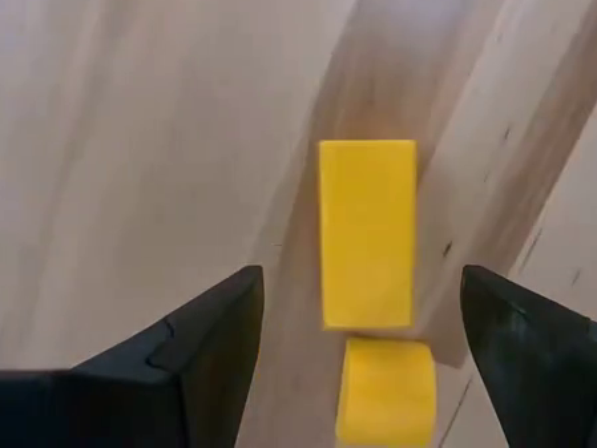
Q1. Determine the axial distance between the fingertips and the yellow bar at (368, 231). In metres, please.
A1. 0.026 m

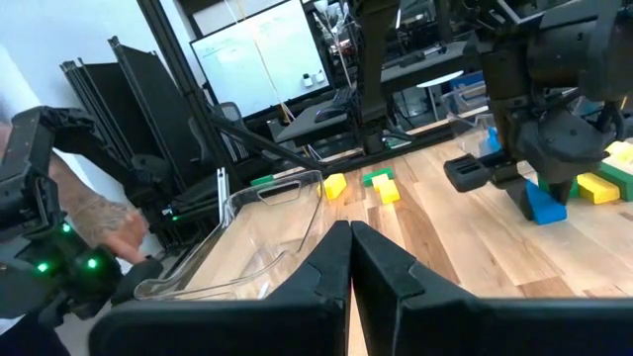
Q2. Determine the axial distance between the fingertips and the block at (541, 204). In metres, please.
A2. 0.233 m

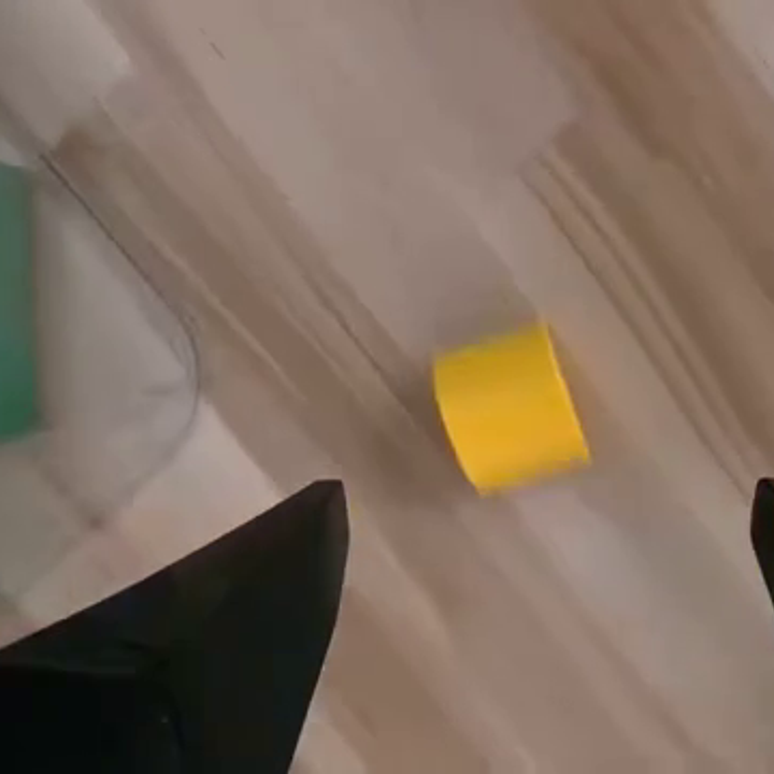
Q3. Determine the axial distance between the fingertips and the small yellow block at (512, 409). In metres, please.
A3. 0.057 m

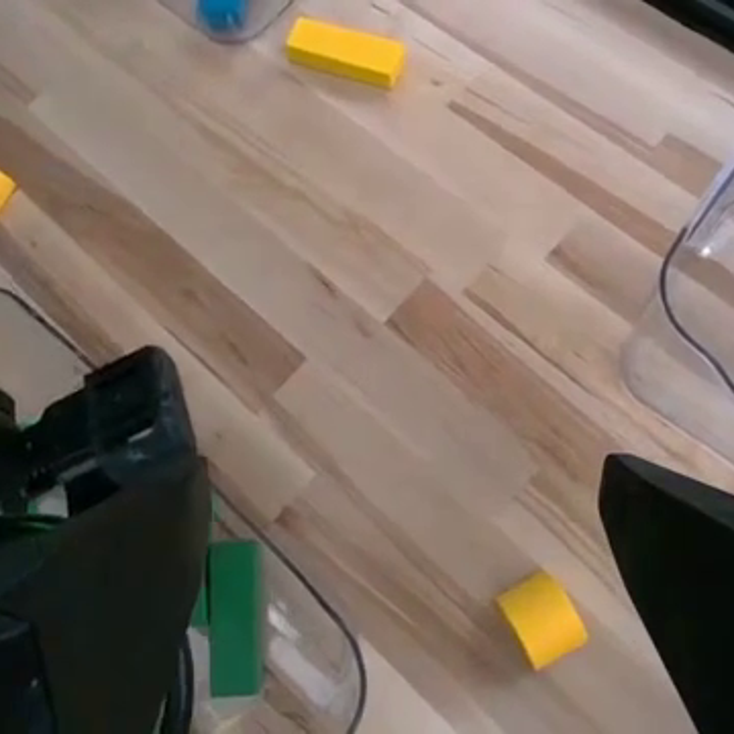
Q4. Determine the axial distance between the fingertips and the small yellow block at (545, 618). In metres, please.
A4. 0.157 m

